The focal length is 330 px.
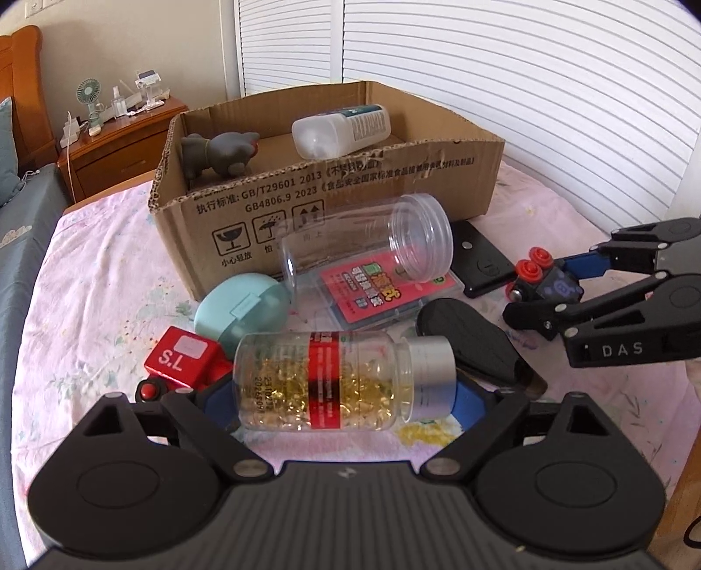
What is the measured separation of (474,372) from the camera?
0.17 m

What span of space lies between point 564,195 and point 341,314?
45.4 cm

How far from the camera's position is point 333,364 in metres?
0.12

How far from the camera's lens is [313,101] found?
36.1cm

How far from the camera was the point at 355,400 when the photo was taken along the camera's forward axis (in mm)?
118

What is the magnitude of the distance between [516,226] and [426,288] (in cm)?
13.5

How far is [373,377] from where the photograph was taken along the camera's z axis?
12.1 cm

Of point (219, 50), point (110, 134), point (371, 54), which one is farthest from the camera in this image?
point (219, 50)

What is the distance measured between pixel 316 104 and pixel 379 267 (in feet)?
0.91

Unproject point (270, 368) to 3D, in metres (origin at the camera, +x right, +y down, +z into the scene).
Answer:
(-0.029, 0.028, 0.119)

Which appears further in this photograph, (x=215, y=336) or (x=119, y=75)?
(x=119, y=75)

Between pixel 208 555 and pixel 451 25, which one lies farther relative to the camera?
pixel 451 25

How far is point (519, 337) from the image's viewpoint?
18.5 centimetres

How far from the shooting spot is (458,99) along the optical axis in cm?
49.0

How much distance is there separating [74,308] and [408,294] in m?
0.26

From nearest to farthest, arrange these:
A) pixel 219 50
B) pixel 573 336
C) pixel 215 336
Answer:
pixel 573 336 → pixel 215 336 → pixel 219 50

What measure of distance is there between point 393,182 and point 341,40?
26.70 inches

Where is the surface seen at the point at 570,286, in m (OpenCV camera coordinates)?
(0.143, -0.005, 0.175)

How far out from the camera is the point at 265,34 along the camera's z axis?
2.850 feet

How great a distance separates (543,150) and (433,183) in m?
0.35

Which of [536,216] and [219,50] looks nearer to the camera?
[536,216]

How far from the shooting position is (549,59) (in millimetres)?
318

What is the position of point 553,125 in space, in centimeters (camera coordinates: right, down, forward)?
(31.4, -25.7, 37.7)
